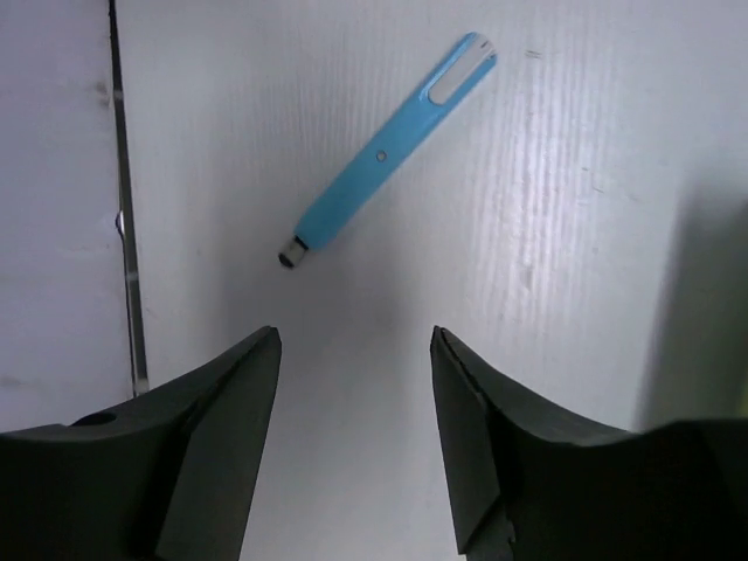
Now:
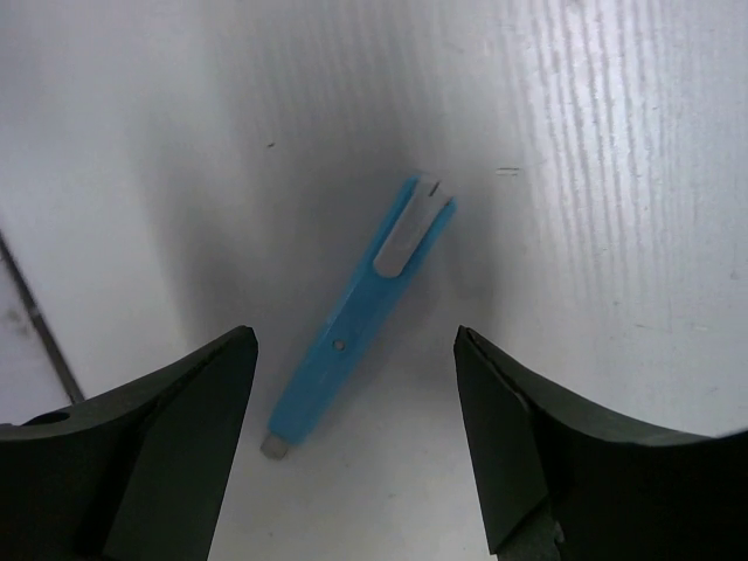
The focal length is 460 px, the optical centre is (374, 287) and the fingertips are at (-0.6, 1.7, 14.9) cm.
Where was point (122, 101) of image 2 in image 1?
out of view
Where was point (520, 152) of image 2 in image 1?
[543, 42]
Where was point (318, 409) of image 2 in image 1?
[345, 215]
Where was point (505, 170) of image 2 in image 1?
[531, 52]
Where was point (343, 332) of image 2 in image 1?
[386, 145]
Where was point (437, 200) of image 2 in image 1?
[485, 52]
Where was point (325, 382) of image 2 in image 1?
[359, 190]
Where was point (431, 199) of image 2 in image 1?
[482, 50]
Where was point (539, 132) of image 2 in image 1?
[558, 31]
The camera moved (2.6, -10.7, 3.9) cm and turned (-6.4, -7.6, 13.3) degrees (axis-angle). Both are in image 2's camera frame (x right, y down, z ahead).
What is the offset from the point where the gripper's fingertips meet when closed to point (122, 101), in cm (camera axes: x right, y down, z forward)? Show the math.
In image 1: out of view, so can't triangulate
Estimated depth ≈ 15.8 cm
Right of the camera ≈ -8.8 cm
Down from the camera ≈ -6.5 cm
Offset = (right, down, depth) - fingertips = (-8.8, -6.5, 15.8) - (-0.6, 1.7, 14.9) = (-8.2, -8.2, 0.9) cm
Would closing now pinch that exact spot? no
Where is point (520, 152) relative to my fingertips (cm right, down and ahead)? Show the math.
In image 1: (543, 42)
Lens distortion: small
Corrected for the turn = (543, 42) rotated by (6.4, 7.6, -13.3) degrees = (555, -90)
Disparity in y = -90 - 152 = -242 px
Pixels from centre = -90 - 287 = -377 px
Depth = (focal length · move down - pixels from centre · move ahead) / disparity = (460 · (-10.7) - (-377) · 3.9) / (-242) = (-4922 - (-1470.3)) / (-242) = -3451.7 / (-242) = 14.3 cm
Right of the camera = (x - centre x) · depth / focal length = (520 - 374) · 14.3 / 460 = 4.5 cm
Down from the camera = (y - centre y) · depth / focal length = (152 - 287) · 14.3 / 460 = -4.2 cm
Offset = (right, down, depth) - fingertips = (4.5, -4.2, 14.3) - (-0.6, 1.7, 14.9) = (5.1, -5.9, -0.6) cm
Would closing now pinch that exact spot? no
